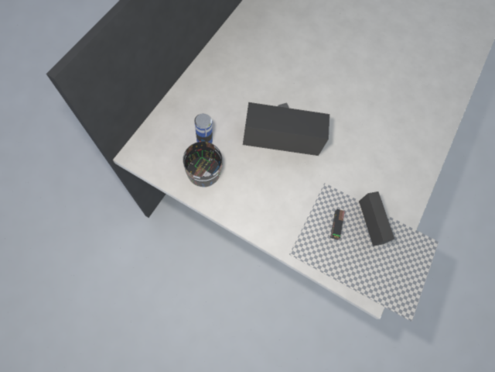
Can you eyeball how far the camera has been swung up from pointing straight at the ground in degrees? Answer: 21
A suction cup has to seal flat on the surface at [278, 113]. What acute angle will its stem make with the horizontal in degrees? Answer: 90
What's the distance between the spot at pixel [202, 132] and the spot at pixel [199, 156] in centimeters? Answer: 10
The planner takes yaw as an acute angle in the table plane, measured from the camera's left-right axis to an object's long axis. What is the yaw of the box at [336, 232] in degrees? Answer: 75
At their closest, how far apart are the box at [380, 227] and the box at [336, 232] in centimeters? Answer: 6
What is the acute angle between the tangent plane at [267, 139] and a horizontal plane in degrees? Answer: 90
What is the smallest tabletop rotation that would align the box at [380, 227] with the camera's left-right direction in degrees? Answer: 79
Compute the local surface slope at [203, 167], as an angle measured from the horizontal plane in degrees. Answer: 0
